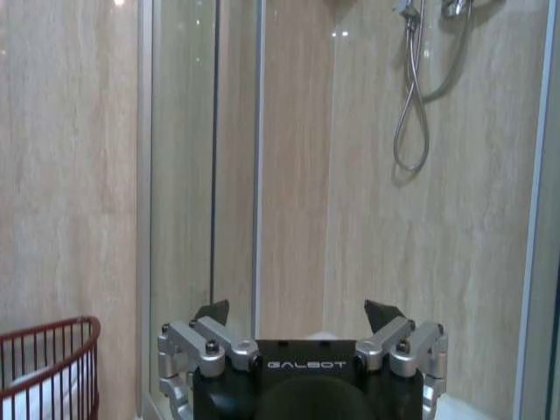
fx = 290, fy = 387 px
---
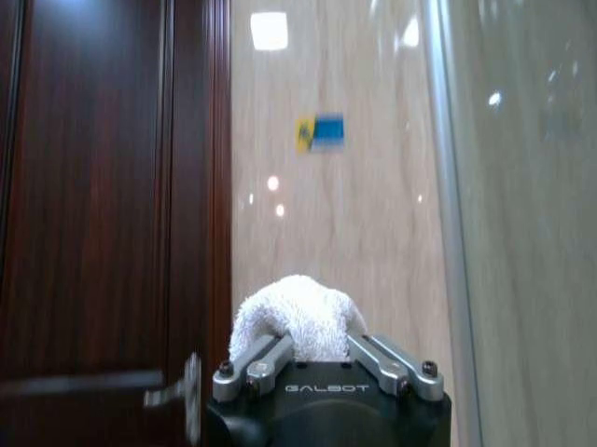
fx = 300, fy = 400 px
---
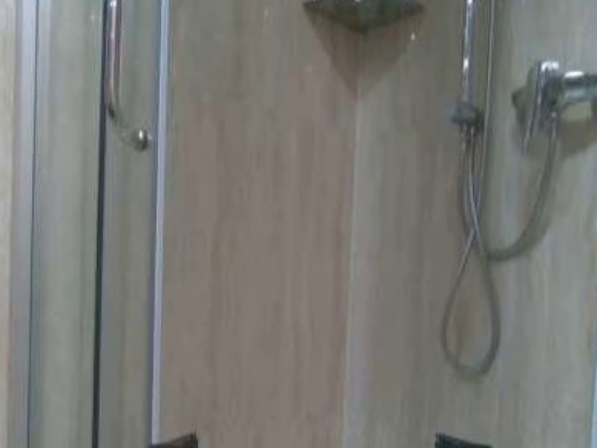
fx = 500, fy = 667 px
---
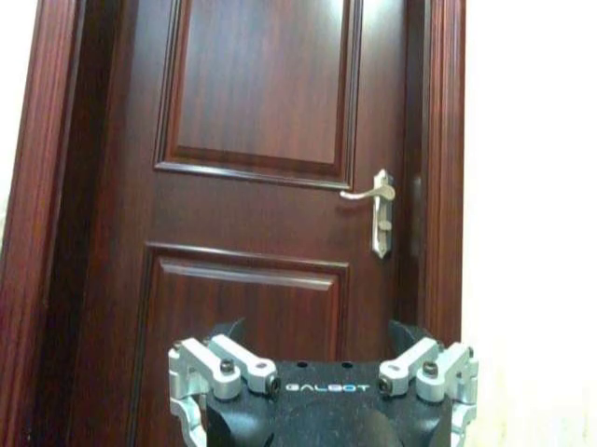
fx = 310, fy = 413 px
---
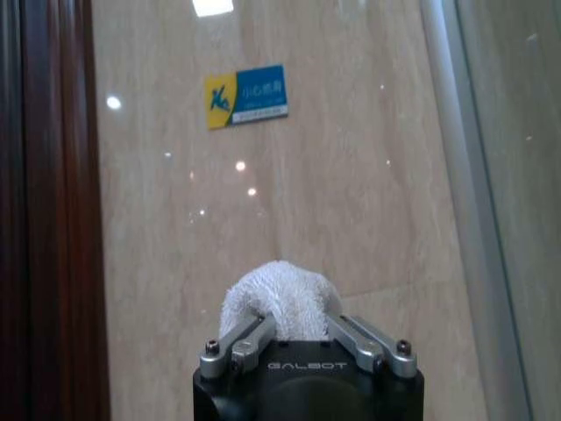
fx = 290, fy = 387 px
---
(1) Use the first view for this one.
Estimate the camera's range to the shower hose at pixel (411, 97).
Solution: 1.062 meters
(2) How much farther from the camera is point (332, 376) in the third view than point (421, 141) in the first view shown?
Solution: 0.301 meters
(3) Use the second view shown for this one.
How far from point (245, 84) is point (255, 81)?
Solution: 0.024 meters
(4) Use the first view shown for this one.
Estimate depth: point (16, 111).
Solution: 0.630 meters
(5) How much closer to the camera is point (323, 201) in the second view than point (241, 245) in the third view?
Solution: 0.466 meters
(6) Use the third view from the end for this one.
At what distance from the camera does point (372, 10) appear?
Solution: 1.314 meters
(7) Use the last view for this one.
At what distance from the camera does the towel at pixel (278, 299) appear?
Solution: 0.162 meters
